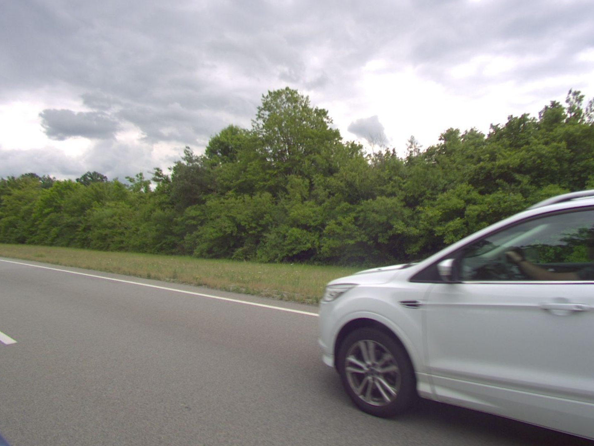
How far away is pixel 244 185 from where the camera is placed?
1243 inches

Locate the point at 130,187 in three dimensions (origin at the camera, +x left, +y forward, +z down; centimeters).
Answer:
(1933, 4892, -399)

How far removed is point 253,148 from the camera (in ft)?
101

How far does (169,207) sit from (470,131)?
25340mm

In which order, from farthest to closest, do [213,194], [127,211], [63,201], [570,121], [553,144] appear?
[63,201], [127,211], [213,194], [570,121], [553,144]

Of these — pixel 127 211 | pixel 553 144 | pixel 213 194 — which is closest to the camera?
pixel 553 144

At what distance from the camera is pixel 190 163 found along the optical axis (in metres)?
32.2

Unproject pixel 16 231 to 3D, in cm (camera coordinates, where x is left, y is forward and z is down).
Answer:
(3988, 6074, 123)

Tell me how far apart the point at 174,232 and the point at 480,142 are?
2256 cm

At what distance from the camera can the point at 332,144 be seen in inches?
1081

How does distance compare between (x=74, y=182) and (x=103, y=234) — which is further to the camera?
(x=74, y=182)

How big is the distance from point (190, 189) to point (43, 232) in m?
33.3

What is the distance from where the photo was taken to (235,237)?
2960cm

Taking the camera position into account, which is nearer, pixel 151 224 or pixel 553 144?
pixel 553 144

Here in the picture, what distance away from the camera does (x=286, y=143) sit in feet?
107

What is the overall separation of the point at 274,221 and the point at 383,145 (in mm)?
7991

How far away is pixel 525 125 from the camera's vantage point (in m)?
17.6

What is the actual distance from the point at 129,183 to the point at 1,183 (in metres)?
40.4

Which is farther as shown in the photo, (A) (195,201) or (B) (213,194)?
(A) (195,201)

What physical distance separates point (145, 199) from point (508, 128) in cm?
3769

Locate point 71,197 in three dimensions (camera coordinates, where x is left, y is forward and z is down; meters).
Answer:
(26.30, 49.53, -2.85)

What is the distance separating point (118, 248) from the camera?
40969 mm

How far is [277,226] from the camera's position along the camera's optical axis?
1022 inches
